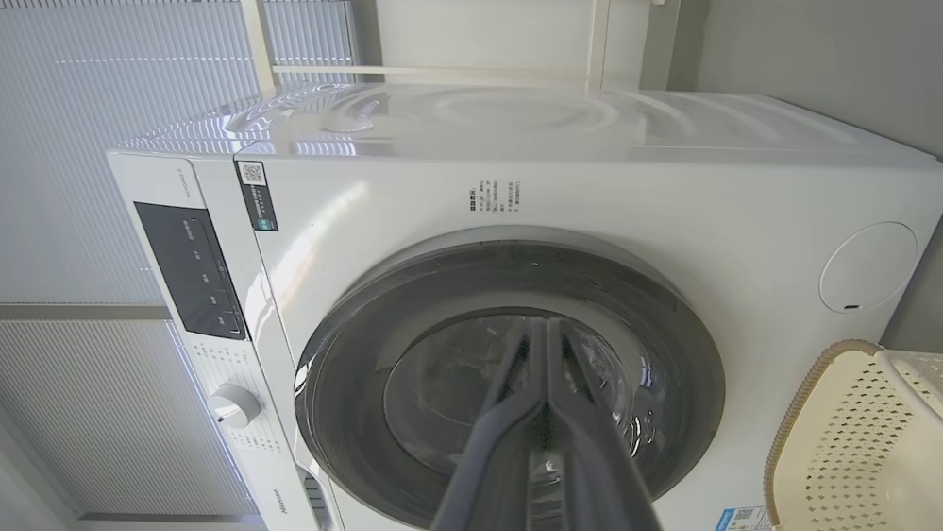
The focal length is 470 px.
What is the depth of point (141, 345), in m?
1.46
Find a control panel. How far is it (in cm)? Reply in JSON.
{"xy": [188, 270], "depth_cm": 44.5}
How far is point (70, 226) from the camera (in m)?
1.28
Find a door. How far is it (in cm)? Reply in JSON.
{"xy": [353, 370], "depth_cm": 46.1}
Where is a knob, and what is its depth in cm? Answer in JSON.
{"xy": [232, 404], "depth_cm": 51.0}
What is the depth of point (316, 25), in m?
1.08
